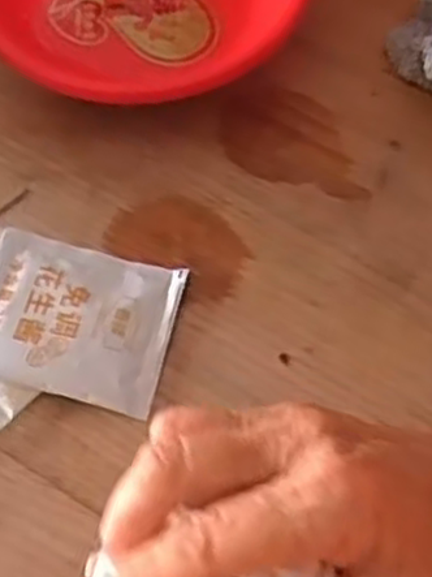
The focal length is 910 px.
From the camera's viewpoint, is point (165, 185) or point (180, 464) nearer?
point (180, 464)

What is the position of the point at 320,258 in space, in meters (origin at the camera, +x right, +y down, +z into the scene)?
(0.054, -0.016, 0.465)

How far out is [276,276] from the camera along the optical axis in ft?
1.51

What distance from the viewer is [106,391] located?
43.2cm

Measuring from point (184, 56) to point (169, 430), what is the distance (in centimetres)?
27.6

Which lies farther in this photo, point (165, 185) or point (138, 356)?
point (165, 185)

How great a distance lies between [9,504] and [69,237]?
13.6 centimetres

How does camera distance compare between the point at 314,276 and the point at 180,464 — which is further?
the point at 314,276

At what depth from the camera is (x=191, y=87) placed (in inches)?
18.45

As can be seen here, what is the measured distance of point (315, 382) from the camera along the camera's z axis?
1.438 feet

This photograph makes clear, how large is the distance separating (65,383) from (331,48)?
0.25m

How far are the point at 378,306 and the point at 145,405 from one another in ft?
0.41

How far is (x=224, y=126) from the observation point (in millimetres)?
502

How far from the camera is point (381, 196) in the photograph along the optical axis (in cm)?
48.0

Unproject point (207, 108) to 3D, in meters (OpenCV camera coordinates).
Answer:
(-0.005, -0.102, 0.508)

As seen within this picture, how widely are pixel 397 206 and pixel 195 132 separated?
119 mm

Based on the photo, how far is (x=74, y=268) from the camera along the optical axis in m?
0.46

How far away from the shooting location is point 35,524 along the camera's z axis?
16.35 inches

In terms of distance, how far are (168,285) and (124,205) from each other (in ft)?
0.19

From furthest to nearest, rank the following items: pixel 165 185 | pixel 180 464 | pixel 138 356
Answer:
pixel 165 185
pixel 138 356
pixel 180 464

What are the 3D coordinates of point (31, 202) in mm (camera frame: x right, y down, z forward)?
(-98, -46, 486)

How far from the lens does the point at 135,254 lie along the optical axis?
0.47m

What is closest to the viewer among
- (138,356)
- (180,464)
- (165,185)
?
(180,464)
